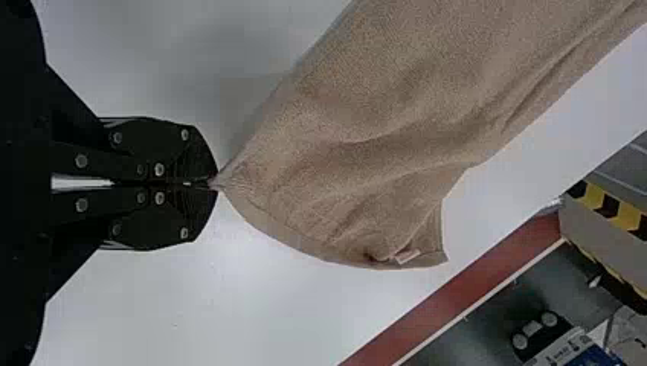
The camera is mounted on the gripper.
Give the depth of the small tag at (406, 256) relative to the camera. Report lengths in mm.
367mm.

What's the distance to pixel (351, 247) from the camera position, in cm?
35.2cm.

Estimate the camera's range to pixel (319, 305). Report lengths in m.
0.398m.

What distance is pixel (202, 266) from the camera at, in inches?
12.1in.

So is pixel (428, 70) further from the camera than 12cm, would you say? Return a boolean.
True

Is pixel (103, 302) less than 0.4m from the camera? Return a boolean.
True

